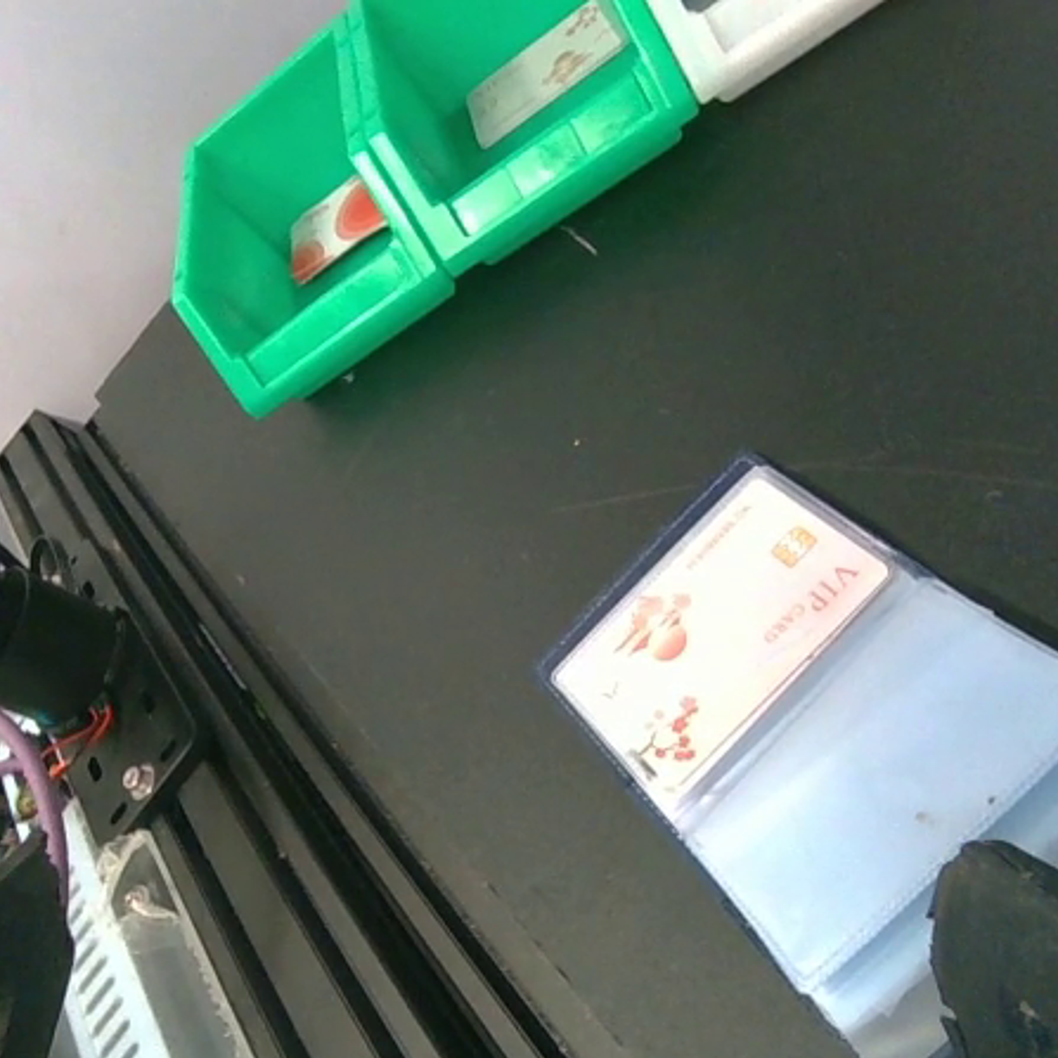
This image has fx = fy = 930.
### Between the pale card at x=763, y=581 and the white bin at x=732, y=46, which is nearer the lens?
The pale card

### What's the real length of the pale card at x=763, y=581, longest dimension? A rough figure will do.
0.09 m

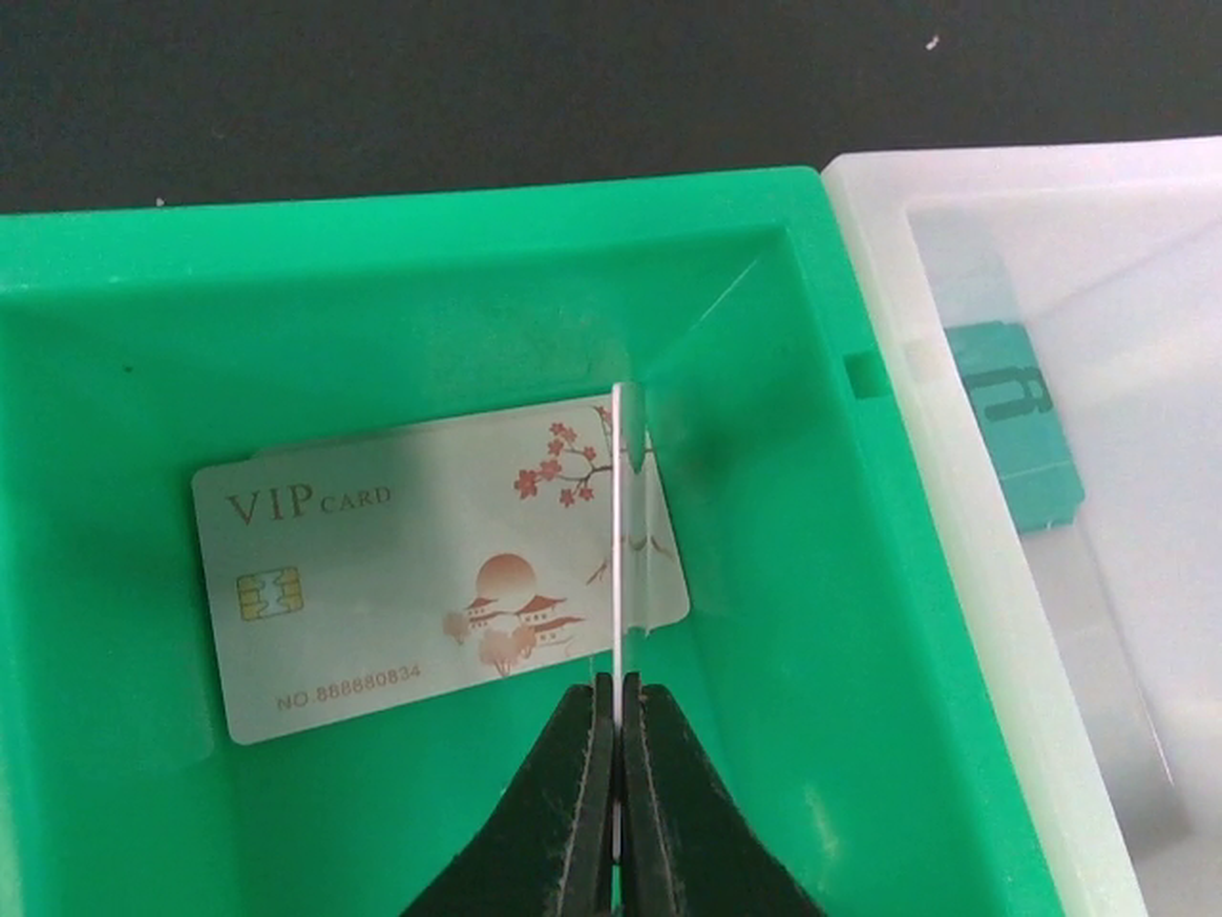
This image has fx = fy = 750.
### Between the green bin at x=176, y=342 and the white credit card at x=409, y=564, which is nearer the lens?
The green bin

### What's the real length of the white credit card at x=409, y=564, longest dimension? A rough figure will do.
0.08 m

